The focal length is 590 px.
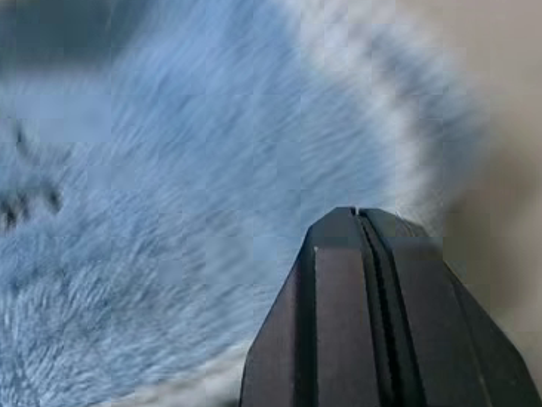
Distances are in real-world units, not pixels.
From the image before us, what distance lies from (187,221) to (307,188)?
25mm

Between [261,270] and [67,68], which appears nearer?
[261,270]

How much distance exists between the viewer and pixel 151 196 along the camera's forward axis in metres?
0.126

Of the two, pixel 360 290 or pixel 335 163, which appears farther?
pixel 335 163

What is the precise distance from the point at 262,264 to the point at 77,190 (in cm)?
5.0

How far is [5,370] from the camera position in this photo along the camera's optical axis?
0.098 meters

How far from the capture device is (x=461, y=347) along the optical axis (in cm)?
6.4

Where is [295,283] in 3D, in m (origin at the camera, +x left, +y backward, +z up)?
(-0.003, -0.072, -0.010)

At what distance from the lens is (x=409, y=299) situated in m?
0.068

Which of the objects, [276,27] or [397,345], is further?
[276,27]

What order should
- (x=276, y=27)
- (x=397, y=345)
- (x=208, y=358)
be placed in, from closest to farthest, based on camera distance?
1. (x=397, y=345)
2. (x=208, y=358)
3. (x=276, y=27)

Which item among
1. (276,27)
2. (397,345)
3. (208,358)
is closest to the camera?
(397,345)

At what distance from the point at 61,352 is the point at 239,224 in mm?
39

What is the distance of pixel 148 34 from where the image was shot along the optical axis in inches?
6.62

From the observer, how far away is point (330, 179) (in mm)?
113

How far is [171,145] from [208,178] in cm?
1.7

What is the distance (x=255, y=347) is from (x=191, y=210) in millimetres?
57

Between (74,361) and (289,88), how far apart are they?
70 millimetres

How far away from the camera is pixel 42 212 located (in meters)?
0.128

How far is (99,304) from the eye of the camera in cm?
10.5

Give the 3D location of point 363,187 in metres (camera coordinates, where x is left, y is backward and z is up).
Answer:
(-0.017, -0.109, 0.003)

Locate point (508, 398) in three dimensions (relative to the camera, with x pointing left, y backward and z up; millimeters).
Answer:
(-25, -61, -20)

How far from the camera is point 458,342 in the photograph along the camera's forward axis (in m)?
0.064
